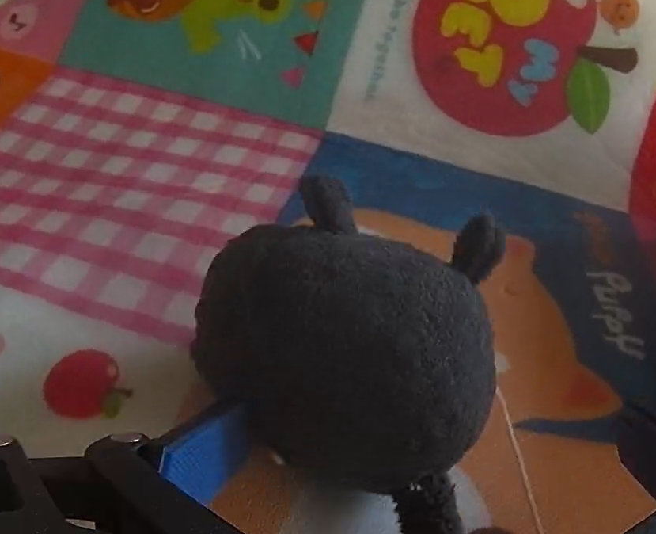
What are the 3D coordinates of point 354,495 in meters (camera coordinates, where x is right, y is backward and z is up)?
(0.006, -0.171, -0.069)

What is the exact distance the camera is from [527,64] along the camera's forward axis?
0.340 meters

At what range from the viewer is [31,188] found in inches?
11.14

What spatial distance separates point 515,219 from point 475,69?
0.341 ft

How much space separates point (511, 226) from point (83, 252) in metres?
0.215

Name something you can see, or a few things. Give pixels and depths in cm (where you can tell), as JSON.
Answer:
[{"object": "colourful cartoon play mat", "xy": [114, 180], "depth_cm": 29.4}, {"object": "black plush toy", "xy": [351, 346]}]

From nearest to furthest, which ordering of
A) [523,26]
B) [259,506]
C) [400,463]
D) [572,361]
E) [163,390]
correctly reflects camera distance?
[400,463] → [259,506] → [163,390] → [572,361] → [523,26]

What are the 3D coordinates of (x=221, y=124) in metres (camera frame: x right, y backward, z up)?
(-0.066, -0.349, 0.085)

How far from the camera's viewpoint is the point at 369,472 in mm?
139

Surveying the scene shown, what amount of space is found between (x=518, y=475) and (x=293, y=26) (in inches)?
11.44

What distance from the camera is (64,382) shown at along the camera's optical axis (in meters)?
0.189

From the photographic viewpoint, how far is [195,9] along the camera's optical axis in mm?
356

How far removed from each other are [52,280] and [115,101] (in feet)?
0.555

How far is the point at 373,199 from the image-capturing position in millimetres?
307

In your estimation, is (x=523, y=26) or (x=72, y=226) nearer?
(x=72, y=226)

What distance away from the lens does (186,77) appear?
1.179ft

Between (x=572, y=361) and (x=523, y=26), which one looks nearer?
(x=572, y=361)

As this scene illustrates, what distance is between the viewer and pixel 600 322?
249 millimetres
